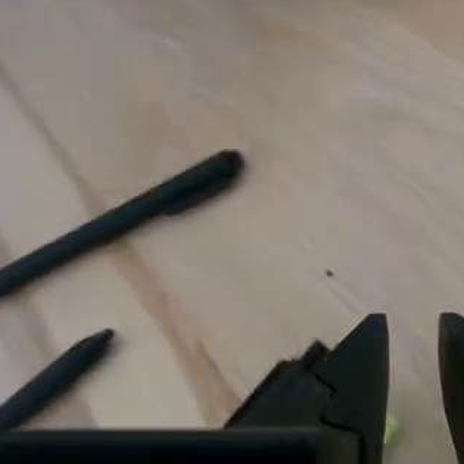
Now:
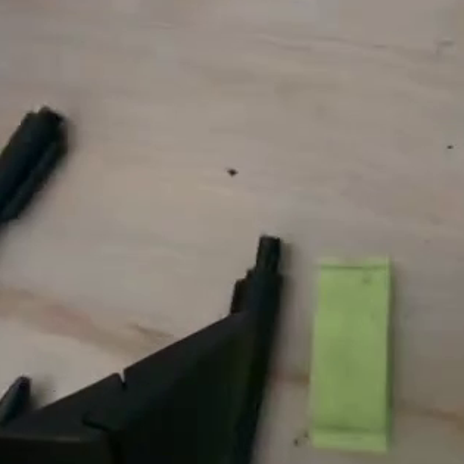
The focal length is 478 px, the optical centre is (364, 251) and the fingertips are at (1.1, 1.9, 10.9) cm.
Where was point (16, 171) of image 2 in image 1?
[194, 183]
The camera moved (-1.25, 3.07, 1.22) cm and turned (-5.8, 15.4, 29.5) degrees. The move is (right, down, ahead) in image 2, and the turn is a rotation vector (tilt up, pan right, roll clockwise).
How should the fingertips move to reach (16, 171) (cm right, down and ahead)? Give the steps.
Match in image 1: (194, 183)
Lens distortion: small
Without the rotation = (194, 183) rotated by (5.8, -15.4, -29.5) degrees = (5, 265)
Shift in y = 265 − 171 = 94 px
Pixels from centre = 265 − 251 = 14 px
Depth = (focal length × move down − pixels from centre × move ahead) / shift = (478 × 3.07 − 14 × 1.22) / 94 = (1467.46 − 17.08) / 94 = 1450.38 / 94 = 15.4 cm
Right of the camera = (x − centre x) × depth / focal length = (16 − 364) × 15.4 / 478 = -11.2 cm
Down from the camera = (y − centre y) × depth / focal length = (171 − 251) × 15.4 / 478 = -2.6 cm
From the fingertips = (right, down, depth) − fingertips = (-11.2, -2.6, 15.4) − (1.1, 1.9, 10.9) = (-12.3, -4.5, 4.5) cm
Between the fingers? no
